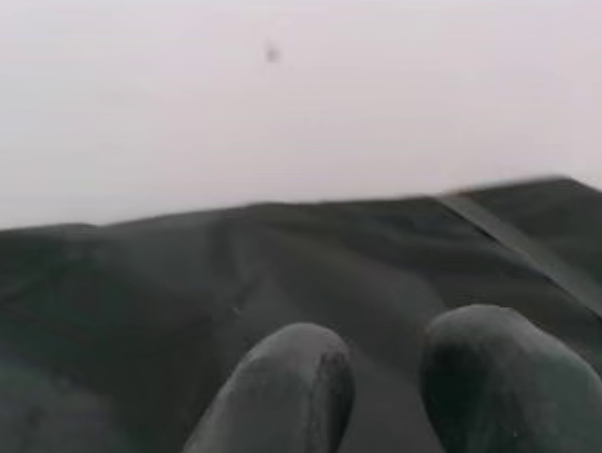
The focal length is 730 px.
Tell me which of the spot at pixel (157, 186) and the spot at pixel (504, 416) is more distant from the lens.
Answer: The spot at pixel (157, 186).
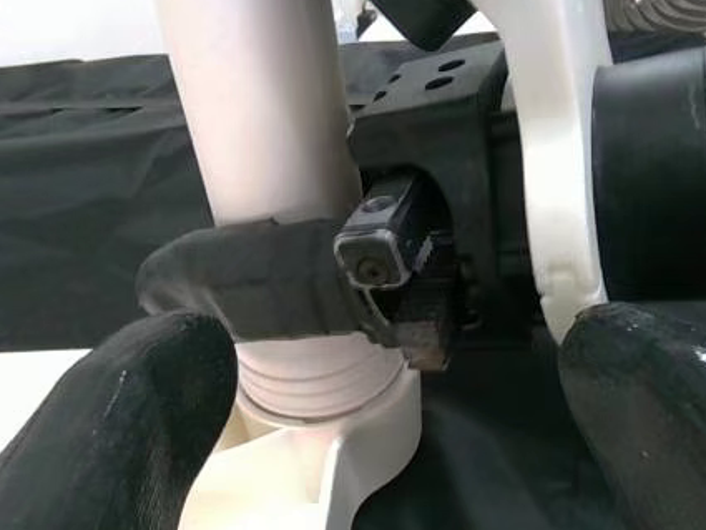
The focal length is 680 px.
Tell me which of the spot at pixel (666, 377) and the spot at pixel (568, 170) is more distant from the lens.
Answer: The spot at pixel (568, 170).
